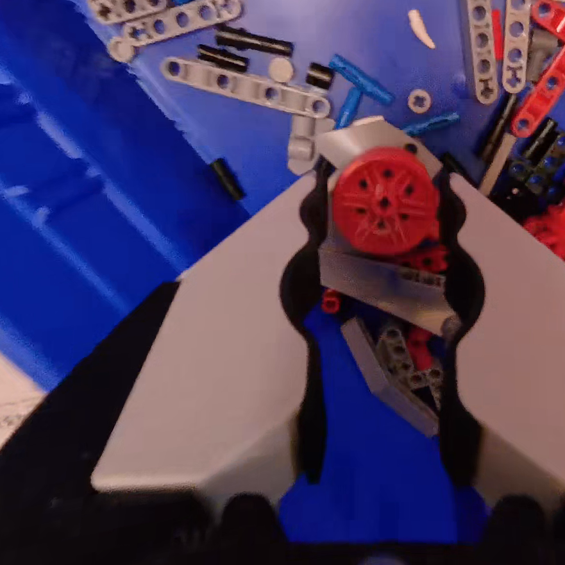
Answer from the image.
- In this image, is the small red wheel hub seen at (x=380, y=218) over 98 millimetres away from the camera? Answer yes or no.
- yes
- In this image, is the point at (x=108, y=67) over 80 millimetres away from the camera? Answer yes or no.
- yes
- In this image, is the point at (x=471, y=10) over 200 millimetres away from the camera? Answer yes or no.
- no
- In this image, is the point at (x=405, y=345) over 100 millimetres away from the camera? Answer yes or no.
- yes
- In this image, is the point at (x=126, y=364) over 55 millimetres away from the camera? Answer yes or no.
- yes
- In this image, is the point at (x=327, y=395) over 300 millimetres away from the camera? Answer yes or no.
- no
